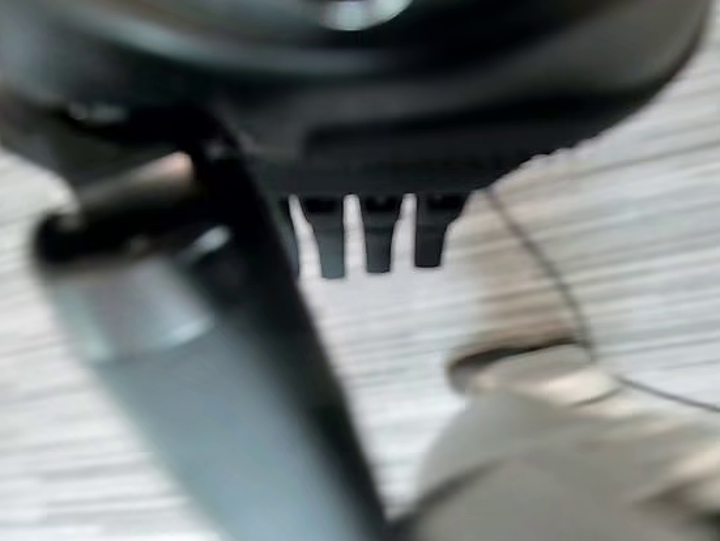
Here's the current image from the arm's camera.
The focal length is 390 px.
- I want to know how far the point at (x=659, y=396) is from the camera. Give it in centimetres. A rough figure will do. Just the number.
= 53
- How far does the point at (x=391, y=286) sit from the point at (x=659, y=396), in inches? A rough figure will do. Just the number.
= 16
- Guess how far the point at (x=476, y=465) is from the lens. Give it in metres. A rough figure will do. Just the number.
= 0.16
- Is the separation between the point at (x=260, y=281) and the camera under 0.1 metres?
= yes
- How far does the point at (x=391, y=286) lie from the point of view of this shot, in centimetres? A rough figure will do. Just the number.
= 57
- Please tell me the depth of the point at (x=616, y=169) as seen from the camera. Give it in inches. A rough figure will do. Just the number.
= 19
